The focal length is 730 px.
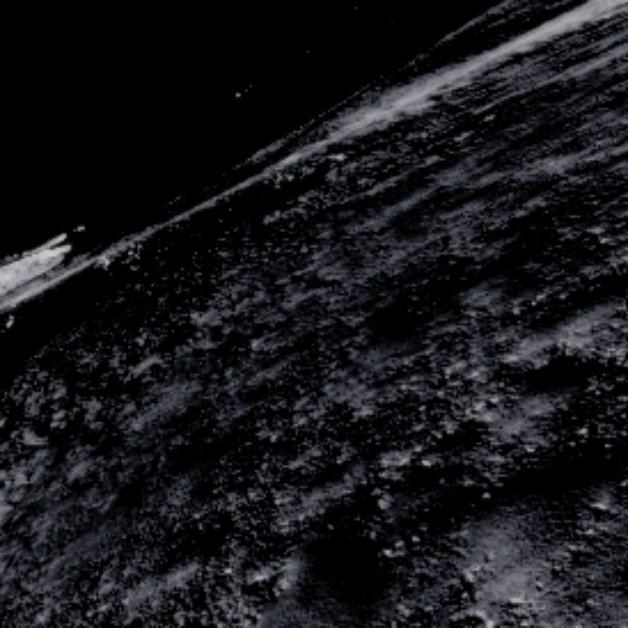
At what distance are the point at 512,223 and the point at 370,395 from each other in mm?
3221

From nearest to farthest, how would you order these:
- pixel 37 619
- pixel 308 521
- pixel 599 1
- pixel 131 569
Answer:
pixel 308 521
pixel 131 569
pixel 37 619
pixel 599 1

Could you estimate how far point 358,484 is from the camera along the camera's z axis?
6079 mm

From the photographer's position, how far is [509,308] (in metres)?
6.96

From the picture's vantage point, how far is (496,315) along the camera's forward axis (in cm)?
705

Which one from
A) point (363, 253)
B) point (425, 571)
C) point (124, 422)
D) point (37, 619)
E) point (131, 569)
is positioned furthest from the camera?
point (124, 422)

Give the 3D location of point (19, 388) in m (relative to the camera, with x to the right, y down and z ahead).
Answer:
(-8.87, 2.03, 25.42)

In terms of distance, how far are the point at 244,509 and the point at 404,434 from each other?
1.92 metres

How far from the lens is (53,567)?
10096mm

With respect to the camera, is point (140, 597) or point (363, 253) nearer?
point (140, 597)

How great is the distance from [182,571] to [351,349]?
3.20 meters

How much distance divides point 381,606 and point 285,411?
460 centimetres

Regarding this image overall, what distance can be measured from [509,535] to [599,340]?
69.0 inches

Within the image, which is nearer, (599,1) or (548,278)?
(548,278)

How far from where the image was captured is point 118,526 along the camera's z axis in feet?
31.9

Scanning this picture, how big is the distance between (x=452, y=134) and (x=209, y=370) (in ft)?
32.3

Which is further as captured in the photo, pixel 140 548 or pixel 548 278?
pixel 140 548

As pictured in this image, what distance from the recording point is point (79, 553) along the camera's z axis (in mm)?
9876

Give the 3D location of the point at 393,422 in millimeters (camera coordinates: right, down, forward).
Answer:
(738, 913, 6628)

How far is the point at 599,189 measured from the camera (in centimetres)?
804

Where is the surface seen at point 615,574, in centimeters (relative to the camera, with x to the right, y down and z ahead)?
(139, 117, 338)

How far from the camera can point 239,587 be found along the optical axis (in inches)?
239

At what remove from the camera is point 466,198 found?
12.2 metres
